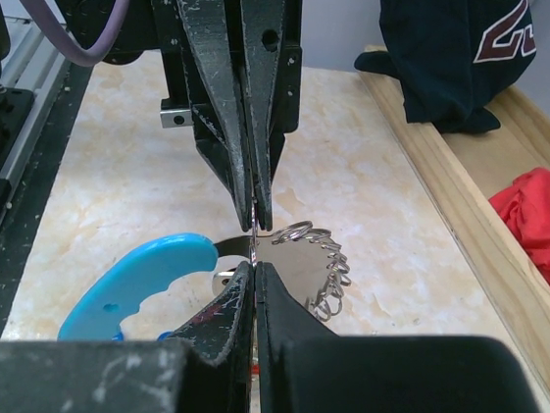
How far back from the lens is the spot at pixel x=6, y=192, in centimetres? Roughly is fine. approx. 37 centimetres
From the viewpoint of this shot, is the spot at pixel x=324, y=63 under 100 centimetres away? yep
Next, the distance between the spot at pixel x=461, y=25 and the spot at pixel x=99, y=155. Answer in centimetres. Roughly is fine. approx. 44 centimetres
